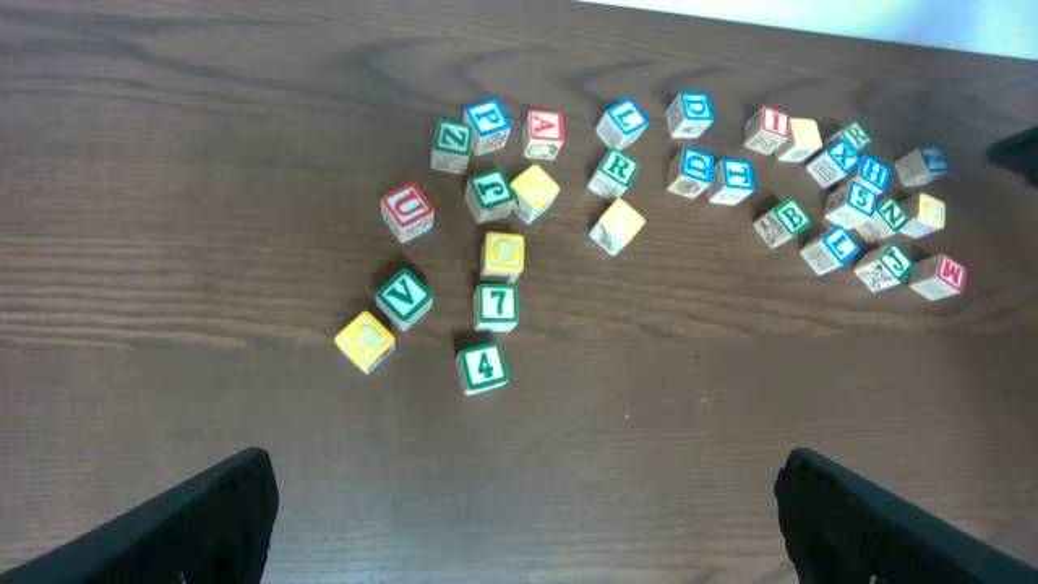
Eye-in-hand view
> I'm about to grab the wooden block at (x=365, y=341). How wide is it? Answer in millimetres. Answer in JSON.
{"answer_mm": 34}
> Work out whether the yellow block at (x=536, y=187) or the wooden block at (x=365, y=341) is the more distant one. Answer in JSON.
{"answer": "yellow block"}
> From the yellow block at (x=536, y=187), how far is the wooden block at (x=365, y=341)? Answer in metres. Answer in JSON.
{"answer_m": 0.179}
